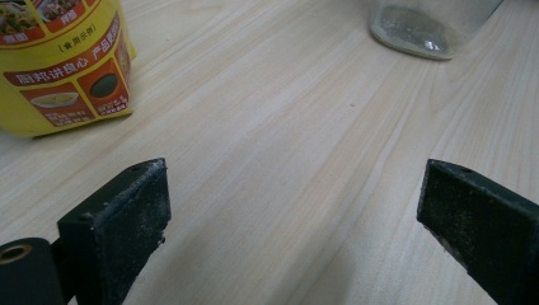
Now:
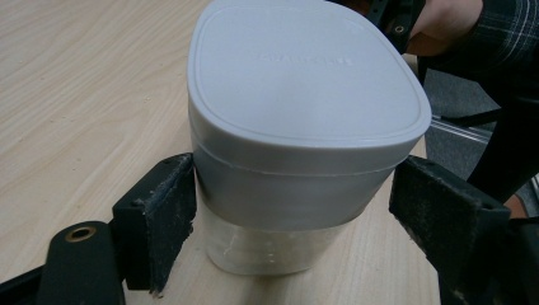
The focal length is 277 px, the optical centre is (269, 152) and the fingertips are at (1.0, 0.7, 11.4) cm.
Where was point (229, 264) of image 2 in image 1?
[383, 31]
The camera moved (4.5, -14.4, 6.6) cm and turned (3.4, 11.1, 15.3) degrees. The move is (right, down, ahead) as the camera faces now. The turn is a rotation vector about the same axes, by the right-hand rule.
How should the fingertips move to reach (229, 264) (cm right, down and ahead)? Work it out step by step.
Same point in image 1: (383, 31)
Lens distortion: small
Without the rotation = (383, 31) rotated by (-3.4, -11.1, -15.3) degrees = (292, 38)
Disparity in y = 38 - 264 = -226 px
Pixels from centre = 38 - 152 = -114 px
Depth = (focal length * move down - pixels from centre * move ahead) / disparity = (277 * (-14.4) - (-114) * 6.6) / (-226) = (-3988.8 - (-752.4)) / (-226) = -3236.4 / (-226) = 14.3 cm
Right of the camera = (x - centre x) * depth / focal length = (229 - 269) * 14.3 / 277 = -2.1 cm
Down from the camera = (y - centre y) * depth / focal length = (264 - 152) * 14.3 / 277 = 5.8 cm
Offset = (right, down, depth) - fingertips = (-2.1, 5.8, 14.3) - (1.0, 0.7, 11.4) = (-3.1, 5.1, 2.9) cm
Would closing now pinch that exact spot? no
